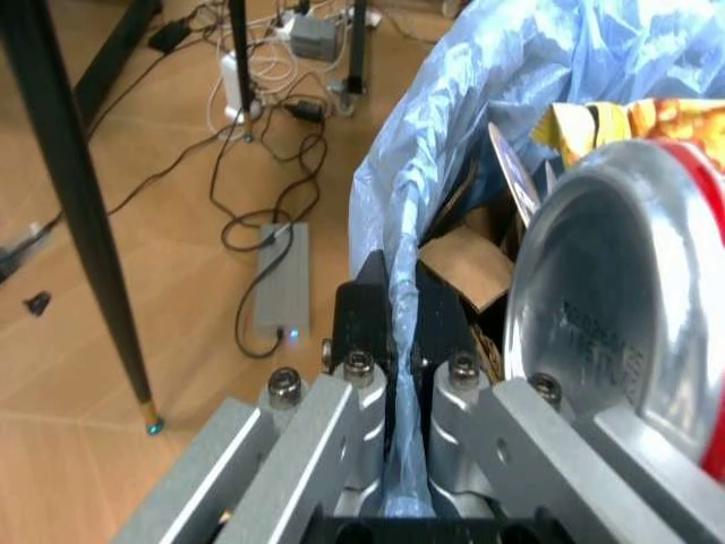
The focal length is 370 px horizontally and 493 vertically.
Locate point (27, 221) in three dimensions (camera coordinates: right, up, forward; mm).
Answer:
(-931, 109, 1024)

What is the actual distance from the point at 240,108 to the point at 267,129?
0.362 ft

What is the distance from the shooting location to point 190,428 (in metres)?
0.800

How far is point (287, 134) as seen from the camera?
128.7cm

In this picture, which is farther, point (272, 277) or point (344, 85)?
point (344, 85)

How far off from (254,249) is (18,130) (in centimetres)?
87.9

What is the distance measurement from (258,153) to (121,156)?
0.429 metres

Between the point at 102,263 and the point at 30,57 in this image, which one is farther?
the point at 102,263

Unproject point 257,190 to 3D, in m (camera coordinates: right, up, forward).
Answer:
(-0.318, 0.192, 1.145)

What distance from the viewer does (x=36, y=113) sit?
378mm

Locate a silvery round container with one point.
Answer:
(616,307)

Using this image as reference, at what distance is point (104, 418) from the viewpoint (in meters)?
0.796

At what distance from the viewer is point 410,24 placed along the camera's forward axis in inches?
69.96

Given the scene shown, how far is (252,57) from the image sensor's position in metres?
1.477

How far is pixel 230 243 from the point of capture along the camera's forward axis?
1039 millimetres

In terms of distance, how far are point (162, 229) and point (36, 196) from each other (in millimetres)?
388

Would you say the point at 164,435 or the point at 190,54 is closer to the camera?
the point at 164,435

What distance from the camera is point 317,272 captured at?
1.028 m
